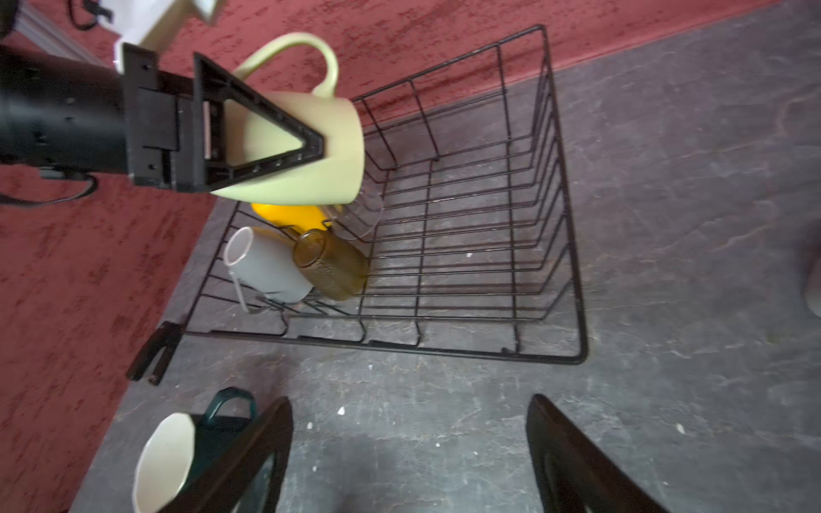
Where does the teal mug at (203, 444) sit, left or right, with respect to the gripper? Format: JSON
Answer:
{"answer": "left"}
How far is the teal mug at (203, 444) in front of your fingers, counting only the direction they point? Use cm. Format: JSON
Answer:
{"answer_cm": 11.5}
